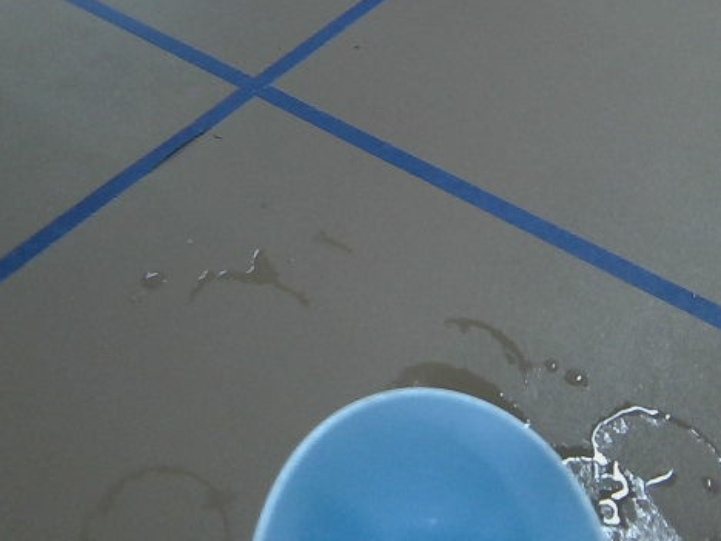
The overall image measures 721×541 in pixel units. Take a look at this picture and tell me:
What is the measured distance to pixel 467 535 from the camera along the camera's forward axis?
0.556 feet

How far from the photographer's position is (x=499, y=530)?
0.538ft

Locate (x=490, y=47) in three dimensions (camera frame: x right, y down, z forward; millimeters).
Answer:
(68, -116, 365)

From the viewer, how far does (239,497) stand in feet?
0.72

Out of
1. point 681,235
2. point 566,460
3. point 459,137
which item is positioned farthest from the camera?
point 459,137

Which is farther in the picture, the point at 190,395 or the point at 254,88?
the point at 254,88

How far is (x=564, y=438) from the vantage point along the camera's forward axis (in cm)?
23.3

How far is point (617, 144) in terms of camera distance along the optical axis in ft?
1.05

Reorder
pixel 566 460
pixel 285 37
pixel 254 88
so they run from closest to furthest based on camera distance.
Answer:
pixel 566 460 → pixel 254 88 → pixel 285 37

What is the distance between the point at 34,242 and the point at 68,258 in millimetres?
17

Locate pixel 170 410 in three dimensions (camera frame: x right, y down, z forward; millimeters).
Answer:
(-63, 47, 239)

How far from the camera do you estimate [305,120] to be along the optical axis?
0.33 metres

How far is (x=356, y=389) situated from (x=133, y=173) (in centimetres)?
14.3

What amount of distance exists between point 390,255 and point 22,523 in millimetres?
154

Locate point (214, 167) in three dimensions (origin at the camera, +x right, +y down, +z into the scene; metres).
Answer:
(-0.064, -0.045, 0.310)

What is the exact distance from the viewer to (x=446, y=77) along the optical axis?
349 millimetres

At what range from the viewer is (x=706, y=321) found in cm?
26.1

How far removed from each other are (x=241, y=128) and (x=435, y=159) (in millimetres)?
91

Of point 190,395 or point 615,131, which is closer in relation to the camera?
point 190,395

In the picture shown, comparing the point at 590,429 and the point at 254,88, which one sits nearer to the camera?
the point at 590,429

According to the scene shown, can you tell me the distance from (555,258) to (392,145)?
90 millimetres

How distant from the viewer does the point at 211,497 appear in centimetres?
22.1

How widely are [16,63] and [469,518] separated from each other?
0.32 meters
